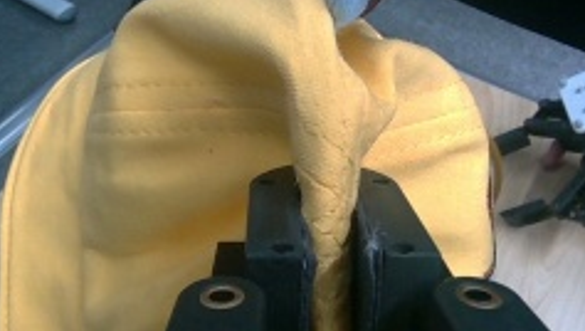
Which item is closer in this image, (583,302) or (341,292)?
(341,292)

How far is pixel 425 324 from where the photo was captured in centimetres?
7.6

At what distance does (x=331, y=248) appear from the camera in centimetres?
9.0

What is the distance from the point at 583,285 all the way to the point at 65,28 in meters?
1.497

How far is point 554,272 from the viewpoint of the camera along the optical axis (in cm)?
48.4

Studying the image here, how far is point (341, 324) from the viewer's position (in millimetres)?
90

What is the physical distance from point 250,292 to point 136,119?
0.076 meters

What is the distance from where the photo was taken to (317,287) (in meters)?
0.088

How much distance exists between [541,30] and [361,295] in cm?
164.5

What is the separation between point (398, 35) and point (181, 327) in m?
1.607

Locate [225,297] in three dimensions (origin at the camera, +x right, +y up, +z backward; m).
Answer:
(-0.009, -0.019, -0.074)

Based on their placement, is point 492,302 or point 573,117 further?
point 573,117

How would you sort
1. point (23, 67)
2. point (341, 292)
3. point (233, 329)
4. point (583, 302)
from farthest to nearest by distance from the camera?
1. point (23, 67)
2. point (583, 302)
3. point (341, 292)
4. point (233, 329)

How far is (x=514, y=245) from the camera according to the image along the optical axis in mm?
500

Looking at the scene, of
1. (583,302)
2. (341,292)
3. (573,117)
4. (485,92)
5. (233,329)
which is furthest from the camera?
(485,92)

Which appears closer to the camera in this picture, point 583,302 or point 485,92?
point 583,302

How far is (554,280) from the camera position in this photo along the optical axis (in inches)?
18.89

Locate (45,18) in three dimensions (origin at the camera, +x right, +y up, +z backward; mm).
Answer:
(-731, 435, -1567)

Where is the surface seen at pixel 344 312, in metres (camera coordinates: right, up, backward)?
(0.009, -0.025, -0.090)

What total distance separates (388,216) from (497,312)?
0.026 m

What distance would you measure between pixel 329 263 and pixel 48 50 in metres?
1.597

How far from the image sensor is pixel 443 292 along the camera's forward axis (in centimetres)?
7.3

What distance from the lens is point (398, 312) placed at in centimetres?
8.0
